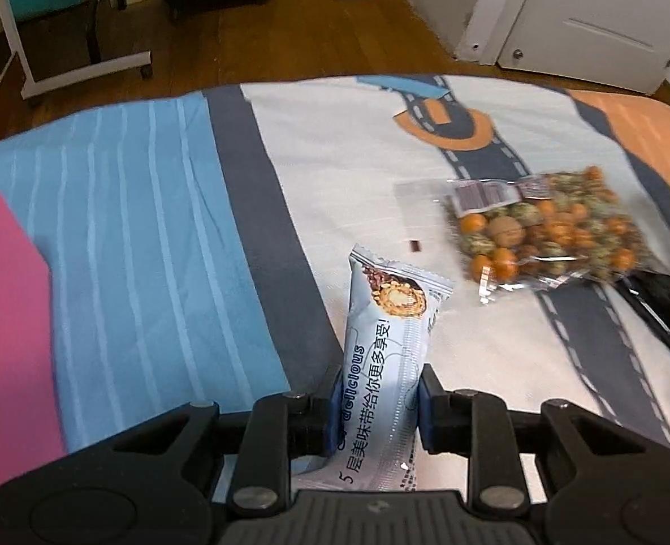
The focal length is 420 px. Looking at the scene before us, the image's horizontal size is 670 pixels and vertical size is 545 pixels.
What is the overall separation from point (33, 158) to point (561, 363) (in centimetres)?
39.9

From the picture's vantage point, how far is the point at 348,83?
13.24 inches

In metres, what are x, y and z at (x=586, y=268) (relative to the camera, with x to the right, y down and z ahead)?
(0.154, -0.003, 0.227)

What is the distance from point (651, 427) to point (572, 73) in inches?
54.10

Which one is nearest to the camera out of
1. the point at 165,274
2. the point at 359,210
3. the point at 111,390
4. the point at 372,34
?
the point at 111,390

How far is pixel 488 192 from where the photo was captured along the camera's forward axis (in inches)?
9.98

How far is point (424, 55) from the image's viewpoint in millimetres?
1102

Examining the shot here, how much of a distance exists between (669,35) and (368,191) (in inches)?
63.34

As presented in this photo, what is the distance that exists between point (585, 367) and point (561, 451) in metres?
0.18

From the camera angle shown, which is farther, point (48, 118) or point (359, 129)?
point (48, 118)

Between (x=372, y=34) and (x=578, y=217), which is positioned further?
(x=372, y=34)

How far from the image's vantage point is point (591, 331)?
23.0 cm

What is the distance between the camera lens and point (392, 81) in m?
0.34

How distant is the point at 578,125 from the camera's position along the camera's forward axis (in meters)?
0.34

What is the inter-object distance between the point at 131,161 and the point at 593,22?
136.8cm

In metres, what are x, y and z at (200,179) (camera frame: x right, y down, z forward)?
(-0.089, -0.060, 0.263)

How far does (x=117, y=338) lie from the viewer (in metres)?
0.21

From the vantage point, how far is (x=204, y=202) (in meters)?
0.25

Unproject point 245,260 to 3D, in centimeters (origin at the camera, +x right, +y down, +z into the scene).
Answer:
(-5.1, -0.7, 23.7)

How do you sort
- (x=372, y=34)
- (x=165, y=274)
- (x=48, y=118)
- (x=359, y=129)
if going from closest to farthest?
(x=165, y=274)
(x=359, y=129)
(x=48, y=118)
(x=372, y=34)

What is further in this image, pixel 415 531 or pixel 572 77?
pixel 572 77

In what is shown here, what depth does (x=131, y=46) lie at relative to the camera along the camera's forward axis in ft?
3.29

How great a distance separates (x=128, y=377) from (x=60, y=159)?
18.1 centimetres
